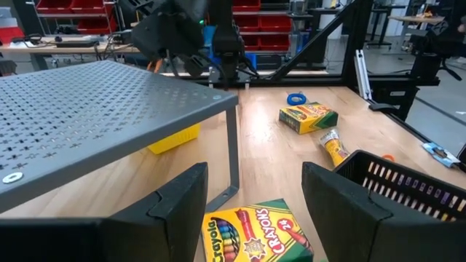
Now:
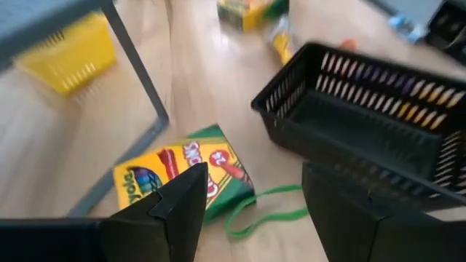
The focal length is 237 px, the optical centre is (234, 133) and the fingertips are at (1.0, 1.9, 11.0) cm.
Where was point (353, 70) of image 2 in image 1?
[395, 178]
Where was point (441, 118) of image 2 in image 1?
out of view
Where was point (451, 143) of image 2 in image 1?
out of view
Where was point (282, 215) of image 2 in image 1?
out of view
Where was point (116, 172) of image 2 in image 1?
[203, 219]
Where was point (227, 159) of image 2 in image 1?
[292, 226]
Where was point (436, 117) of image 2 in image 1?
out of view
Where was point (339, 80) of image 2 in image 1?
[382, 184]
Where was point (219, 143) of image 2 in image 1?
[285, 213]
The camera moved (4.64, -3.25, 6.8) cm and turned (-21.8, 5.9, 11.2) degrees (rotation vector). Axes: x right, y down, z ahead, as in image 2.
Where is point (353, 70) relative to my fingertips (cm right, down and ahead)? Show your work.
Match in image 1: (395, 178)
Lens distortion: small, but the point shifts too little to triangulate reliably
Depth ≈ 22.4 cm
Right of the camera = (x - centre x) × depth / focal length = (353 - 234) × 22.4 / 237 = 11.2 cm
Down from the camera = (y - centre y) × depth / focal length = (70 - 133) × 22.4 / 237 = -6.0 cm
From the fingertips = (right, down, depth) - fingertips = (11.2, -6.0, 22.4) - (1.0, 1.9, 11.0) = (10.2, -7.9, 11.4) cm
Would the fingertips close on that exact spot? no
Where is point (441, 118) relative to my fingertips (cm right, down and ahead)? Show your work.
Match in image 1: out of view, so can't triangulate
Depth ≈ 20.2 cm
Right of the camera ≈ 17.9 cm
Down from the camera ≈ -1.3 cm
From the fingertips = (right, down, depth) - fingertips = (17.9, -1.3, 20.2) - (1.0, 1.9, 11.0) = (16.9, -3.2, 9.2) cm
Would the fingertips close on that exact spot? no
